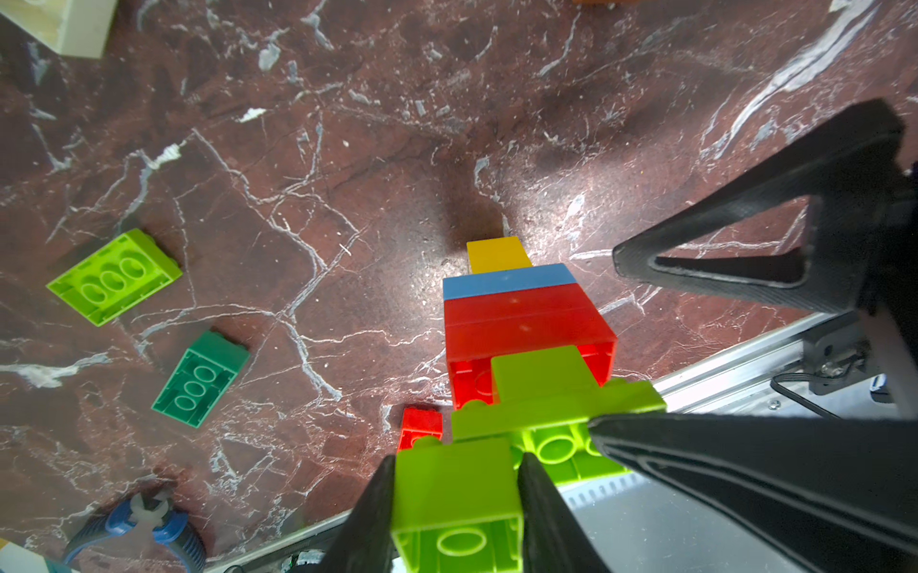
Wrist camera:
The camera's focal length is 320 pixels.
Q: If the small lime lego brick at pixel column 129, row 269 were knocked straight sideways toward the farther of the photo's left and right edges, which edge would it head for, right or left?
A: right
Q: Nudging the green brick at pixel column 215, row 359 sideways with fingers on its right side in the camera's view: away from the gripper or toward the gripper?
A: away from the gripper
Q: If the arm jogs its gripper a bit to the right in the camera image, does that move it away from or toward the green brick at pixel column 215, row 359?
A: away from
Q: Which edge of the photo, left or right, is the small lime lego brick at pixel column 129, row 269 nearer to?
A: left
Q: In a coordinate system for this image where y increases upward, would the small lime lego brick at pixel column 129, row 269 get a higher y value than the green brick at pixel column 215, row 359?
A: yes
